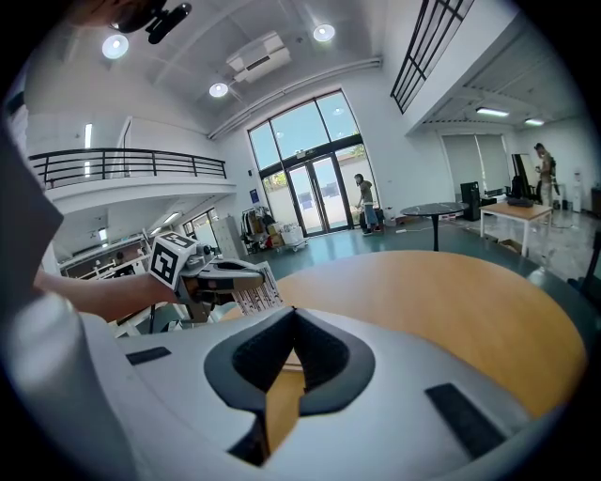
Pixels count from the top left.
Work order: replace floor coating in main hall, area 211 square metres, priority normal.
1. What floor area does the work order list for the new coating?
The work order lists an area of 211 square metres.
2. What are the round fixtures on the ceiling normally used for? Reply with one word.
Lighting
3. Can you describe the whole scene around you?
I'm in a bright, high-ceilinged indoor space with white walls, upper-level railings and tall glass doors. A round wooden table is right in front of me, and a hand-held device with a black and white marker cube is off to the left. Two people are standing further back, near other tables and equipment.
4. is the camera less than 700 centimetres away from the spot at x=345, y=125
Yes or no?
yes
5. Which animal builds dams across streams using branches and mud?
The beaver
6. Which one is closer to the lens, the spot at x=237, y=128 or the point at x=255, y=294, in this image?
the point at x=255, y=294
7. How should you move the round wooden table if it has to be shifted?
Clear anything off it first, then get help to lift it evenly from both sides instead of dragging it.
